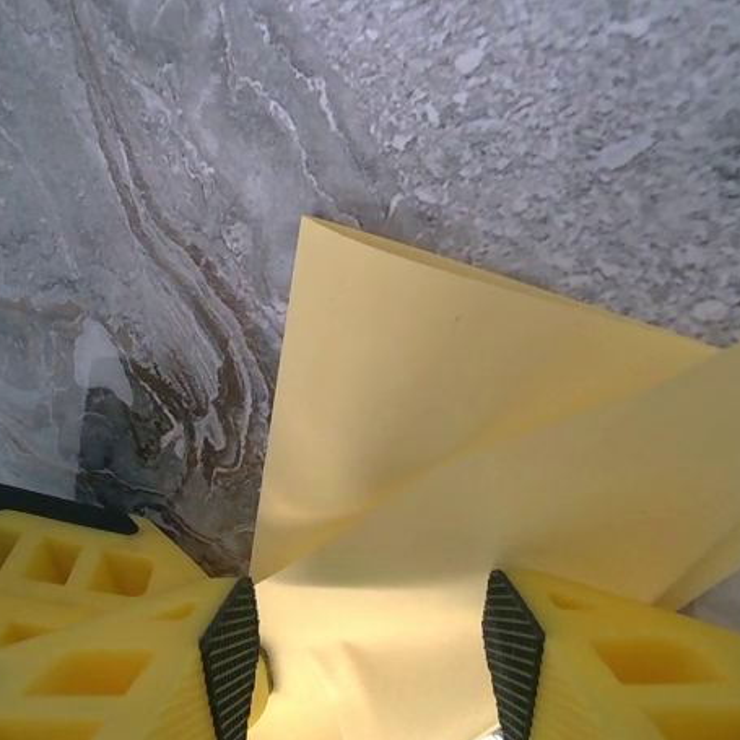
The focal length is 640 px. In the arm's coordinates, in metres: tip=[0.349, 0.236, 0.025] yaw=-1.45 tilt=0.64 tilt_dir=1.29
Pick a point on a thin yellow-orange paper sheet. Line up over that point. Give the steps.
Thin yellow-orange paper sheet: pixel (474, 420)
Spot straight below the gripper: (401, 580)
Offset right in the picture ~ 0.011 m
Offset up in the picture ~ 0.028 m
Picture right, in the arm's axes = (cos(yaw), sin(yaw)) = (cos(-1.45), sin(-1.45)) = (0.121, -0.993)
Picture up, in the arm's axes = (-sin(yaw), cos(yaw)) = (0.993, 0.121)
Move = offset right * picture right + offset up * picture up = 0.011 * (0.121, -0.993) + 0.028 * (0.993, 0.121) = (0.029, -0.008) m
Target = tip + move = (0.349, 0.236) + (0.029, -0.008) = (0.378, 0.228) m
Distance to move = sqrt(0.029**2 + (-0.008)**2) = 0.030 m
Lined up before the move (within 0.02 m)? 0.030 >= 0.02, so no
